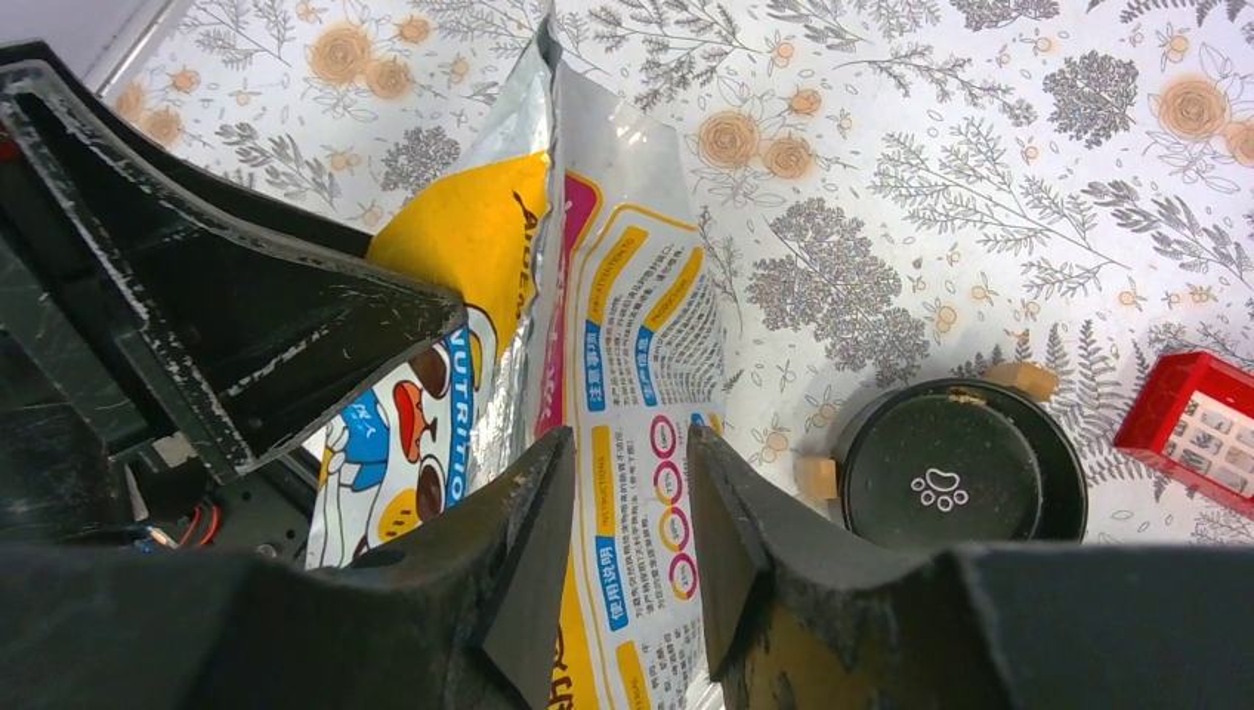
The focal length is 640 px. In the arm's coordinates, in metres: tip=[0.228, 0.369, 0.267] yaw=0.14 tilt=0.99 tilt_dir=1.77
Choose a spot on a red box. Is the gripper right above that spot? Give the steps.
Red box: pixel (1186, 432)
Where the gripper would land: (656, 437)
Gap right in the image ~ 0.298 m
Gap up in the image ~ 0.001 m
Image right, in the arm's axes = (cos(yaw), sin(yaw)) = (cos(0.14), sin(0.14)) = (0.990, 0.140)
Image up, in the arm's axes = (-sin(yaw), cos(yaw)) = (-0.140, 0.990)
Move = gap right * image right + gap up * image up = 0.298 * (0.990, 0.140) + 0.001 * (-0.140, 0.990) = (0.295, 0.043) m
New position = tip + move = (0.228, 0.369) + (0.295, 0.043) = (0.523, 0.412) m
Distance to move = sqrt(0.295**2 + 0.043**2) = 0.298 m
Lined up (within 0.02 m)? 0.298 >= 0.02, so no
